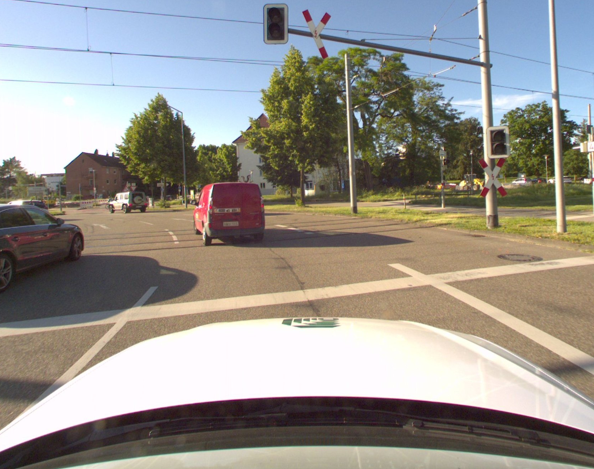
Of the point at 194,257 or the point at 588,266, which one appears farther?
the point at 194,257

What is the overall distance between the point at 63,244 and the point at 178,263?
2539 millimetres

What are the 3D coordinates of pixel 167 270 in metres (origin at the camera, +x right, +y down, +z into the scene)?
(-2.51, 0.65, 6.97)

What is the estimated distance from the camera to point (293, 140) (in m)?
22.0

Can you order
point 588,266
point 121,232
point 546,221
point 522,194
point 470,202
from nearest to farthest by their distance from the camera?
point 588,266 → point 546,221 → point 121,232 → point 470,202 → point 522,194

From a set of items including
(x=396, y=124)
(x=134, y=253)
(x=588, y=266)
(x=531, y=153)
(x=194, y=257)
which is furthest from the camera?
(x=531, y=153)

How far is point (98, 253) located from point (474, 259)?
8.91 metres

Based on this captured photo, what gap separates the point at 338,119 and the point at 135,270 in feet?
62.7

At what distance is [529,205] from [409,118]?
1684 cm

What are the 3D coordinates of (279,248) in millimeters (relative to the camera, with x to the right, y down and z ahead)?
(-430, 322, 9017)

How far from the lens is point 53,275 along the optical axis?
6.86 m

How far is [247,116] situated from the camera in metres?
25.4

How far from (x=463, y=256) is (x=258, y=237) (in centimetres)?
567

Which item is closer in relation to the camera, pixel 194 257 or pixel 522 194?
pixel 194 257

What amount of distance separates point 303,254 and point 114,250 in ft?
17.3

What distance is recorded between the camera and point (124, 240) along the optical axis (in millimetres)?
11751

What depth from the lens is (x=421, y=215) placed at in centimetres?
1644

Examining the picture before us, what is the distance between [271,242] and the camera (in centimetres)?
1001

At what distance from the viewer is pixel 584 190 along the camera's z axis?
26.8 m

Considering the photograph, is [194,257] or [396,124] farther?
[396,124]

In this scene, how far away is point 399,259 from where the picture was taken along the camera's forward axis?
7.08 m

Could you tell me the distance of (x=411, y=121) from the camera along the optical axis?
32216mm

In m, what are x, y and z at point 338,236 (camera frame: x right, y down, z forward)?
(1.29, 0.03, 10.82)
